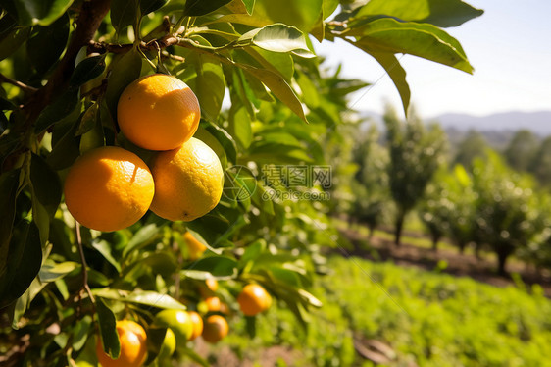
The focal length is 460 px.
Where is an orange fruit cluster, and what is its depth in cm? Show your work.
Pixel: (168, 172)
Opposite edges: (89, 227), (197, 101)
Size in pixels = √((197 − 89)² + (227 − 101)²) = 166 px
Real size ≈ 13.8 cm
Depth = focal length × real size / size in pixels = 460 × 13.8 / 166 = 38.2 cm
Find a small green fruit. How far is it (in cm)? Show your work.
Pixel: (175, 324)
Opposite edges: (159, 312), (190, 335)
Size in pixels = √((190 − 159)² + (335 − 312)²) = 39 px
Real size ≈ 4.8 cm
Depth = focal length × real size / size in pixels = 460 × 4.8 / 39 = 56.6 cm
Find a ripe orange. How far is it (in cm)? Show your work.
Pixel: (109, 188)
Opposite edges: (65, 198), (152, 180)
Size in pixels = √((152 − 65)² + (198 − 180)²) = 89 px
Real size ≈ 7.4 cm
Depth = focal length × real size / size in pixels = 460 × 7.4 / 89 = 38.2 cm
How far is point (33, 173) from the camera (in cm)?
41.1
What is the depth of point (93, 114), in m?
0.400
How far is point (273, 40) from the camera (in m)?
0.370
